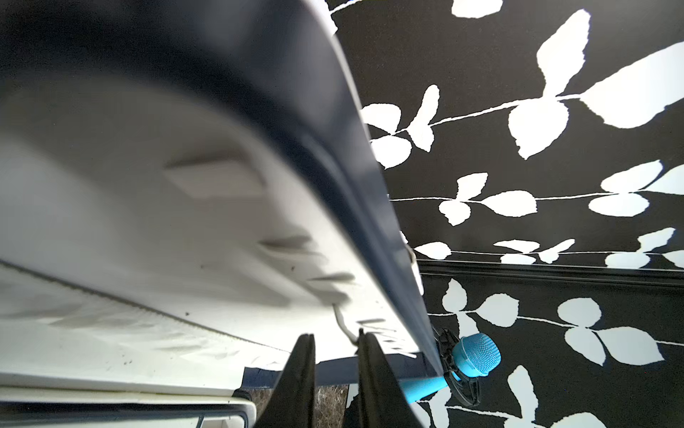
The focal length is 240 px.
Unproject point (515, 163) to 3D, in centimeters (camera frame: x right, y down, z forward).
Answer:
(31.0, -7.1, 41.2)

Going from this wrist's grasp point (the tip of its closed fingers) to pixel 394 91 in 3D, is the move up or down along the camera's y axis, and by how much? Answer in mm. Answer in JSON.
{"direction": "up", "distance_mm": 217}

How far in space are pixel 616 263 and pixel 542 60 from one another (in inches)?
22.42

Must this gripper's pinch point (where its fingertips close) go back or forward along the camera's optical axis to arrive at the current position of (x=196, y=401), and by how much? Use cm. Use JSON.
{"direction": "forward", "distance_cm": 7.2}

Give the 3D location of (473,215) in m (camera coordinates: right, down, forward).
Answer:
(0.311, 0.017, 0.539)

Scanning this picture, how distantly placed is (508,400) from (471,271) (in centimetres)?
28.3

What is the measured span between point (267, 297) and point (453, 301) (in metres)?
0.72

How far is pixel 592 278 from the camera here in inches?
23.45

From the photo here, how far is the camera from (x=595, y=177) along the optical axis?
1.305 feet

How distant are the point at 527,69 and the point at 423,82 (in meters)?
0.13

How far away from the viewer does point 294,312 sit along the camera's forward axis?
4.65 inches

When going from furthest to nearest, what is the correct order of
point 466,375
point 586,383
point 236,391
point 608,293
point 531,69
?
point 608,293
point 586,383
point 466,375
point 531,69
point 236,391

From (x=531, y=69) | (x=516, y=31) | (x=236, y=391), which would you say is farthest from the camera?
(x=531, y=69)

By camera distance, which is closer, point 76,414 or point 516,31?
point 76,414

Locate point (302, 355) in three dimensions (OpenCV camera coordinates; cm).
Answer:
(-1.1, 4.6, 7.9)

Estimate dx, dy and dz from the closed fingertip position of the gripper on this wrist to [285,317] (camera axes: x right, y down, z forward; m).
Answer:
(-0.026, 0.002, 0.028)

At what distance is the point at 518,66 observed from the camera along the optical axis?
306 mm

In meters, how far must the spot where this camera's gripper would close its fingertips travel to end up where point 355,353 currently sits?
0.10

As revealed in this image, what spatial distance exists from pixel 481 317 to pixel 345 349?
0.63m

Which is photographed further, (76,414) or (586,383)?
(586,383)

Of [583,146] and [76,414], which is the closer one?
[76,414]

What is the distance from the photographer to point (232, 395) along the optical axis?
195 mm

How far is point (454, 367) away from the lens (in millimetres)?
344

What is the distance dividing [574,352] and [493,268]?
21.9 cm

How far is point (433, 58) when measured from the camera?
12.67 inches

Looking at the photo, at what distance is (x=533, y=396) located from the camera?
1.704 feet

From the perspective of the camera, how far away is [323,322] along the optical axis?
0.13 m
